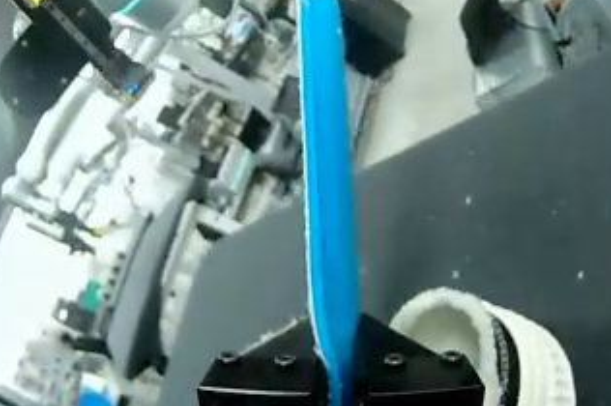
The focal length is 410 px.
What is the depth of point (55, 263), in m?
3.870
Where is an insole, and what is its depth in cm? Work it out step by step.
Location: (327, 163)
Opposite edges: (307, 287), (357, 285)
Apparent span = sqrt((357 - 307)^2 + (287 - 285)^2) = 50 px
True span: about 1.1 cm
Distance = focal length * true span / apparent span = 410 * 1.1 / 50 = 9.0 cm
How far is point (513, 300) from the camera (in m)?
0.168
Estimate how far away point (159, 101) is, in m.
3.349
